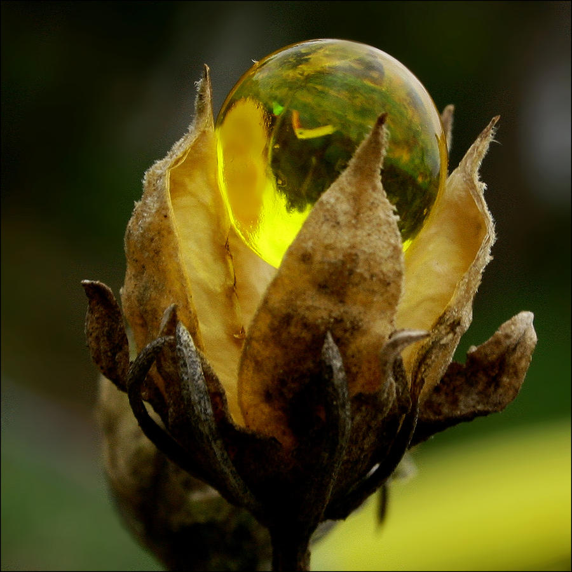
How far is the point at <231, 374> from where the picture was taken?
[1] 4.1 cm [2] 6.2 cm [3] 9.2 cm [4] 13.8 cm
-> [3]
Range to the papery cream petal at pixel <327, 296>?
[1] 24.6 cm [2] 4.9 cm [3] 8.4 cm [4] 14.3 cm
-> [3]
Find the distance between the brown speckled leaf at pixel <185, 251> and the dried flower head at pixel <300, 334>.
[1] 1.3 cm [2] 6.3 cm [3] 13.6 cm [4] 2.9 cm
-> [1]
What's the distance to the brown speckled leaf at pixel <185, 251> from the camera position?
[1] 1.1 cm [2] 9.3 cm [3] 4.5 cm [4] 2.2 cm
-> [2]
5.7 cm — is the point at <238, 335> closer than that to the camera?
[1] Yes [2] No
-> [2]
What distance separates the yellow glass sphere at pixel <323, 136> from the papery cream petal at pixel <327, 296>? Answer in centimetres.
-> 1.2 cm
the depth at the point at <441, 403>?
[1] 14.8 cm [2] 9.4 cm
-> [2]
